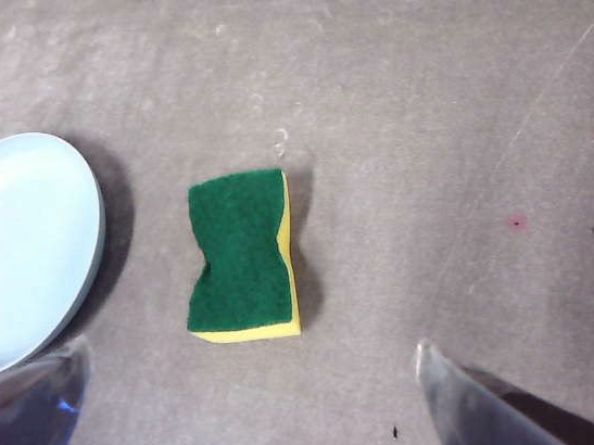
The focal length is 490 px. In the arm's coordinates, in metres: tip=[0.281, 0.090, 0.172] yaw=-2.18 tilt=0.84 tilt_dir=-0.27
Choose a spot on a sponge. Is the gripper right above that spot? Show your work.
Sponge: pixel (243, 299)
Spot straight below the gripper: (353, 414)
Error right in the image ≈ -0.052 m
Error up in the image ≈ 0.062 m
Image right, in the arm's axes = (cos(yaw), sin(yaw)) = (cos(-2.18), sin(-2.18)) = (-0.572, -0.820)
Image up, in the arm's axes = (-sin(yaw), cos(yaw)) = (0.820, -0.572)
Move = error right × image right + error up × image up = -0.052 × (-0.572, -0.820) + 0.062 × (0.820, -0.572) = (0.081, 0.007) m
New position = tip + move = (0.281, 0.090) + (0.081, 0.007) = (0.362, 0.097) m
Distance to move = √(0.081² + 0.007²) = 0.081 m
Lined up (within 0.02 m)? 0.081 ≥ 0.02, so no
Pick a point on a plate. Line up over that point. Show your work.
Plate: pixel (7, 249)
Spot straight below the gripper: (353, 414)
Error right in the image ≈ -0.272 m
Error up in the image ≈ 0.137 m
Image right, in the arm's axes = (cos(yaw), sin(yaw)) = (cos(-2.18), sin(-2.18)) = (-0.572, -0.820)
Image up, in the arm's axes = (-sin(yaw), cos(yaw)) = (0.820, -0.572)
Move = error right × image right + error up × image up = -0.272 × (-0.572, -0.820) + 0.137 × (0.820, -0.572) = (0.268, 0.145) m
New position = tip + move = (0.281, 0.090) + (0.268, 0.145) = (0.549, 0.235) m
Distance to move = √(0.268² + 0.145²) = 0.305 m
Lined up to begin with (within 0.02 m)? 0.305 ≥ 0.02, so no
